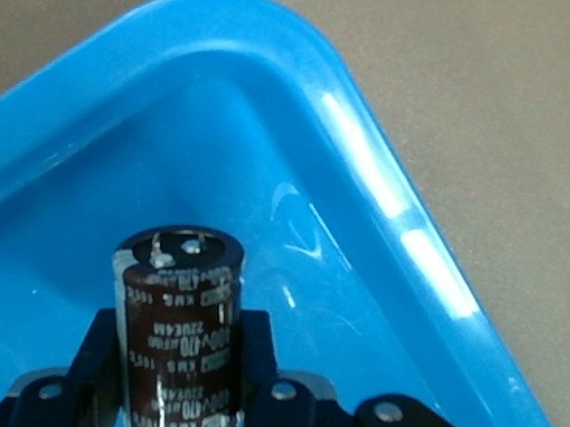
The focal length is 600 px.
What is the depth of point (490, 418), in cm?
16.8
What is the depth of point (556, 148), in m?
0.181
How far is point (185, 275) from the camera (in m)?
0.124
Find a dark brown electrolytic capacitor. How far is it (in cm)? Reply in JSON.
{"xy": [179, 343], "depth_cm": 12.7}
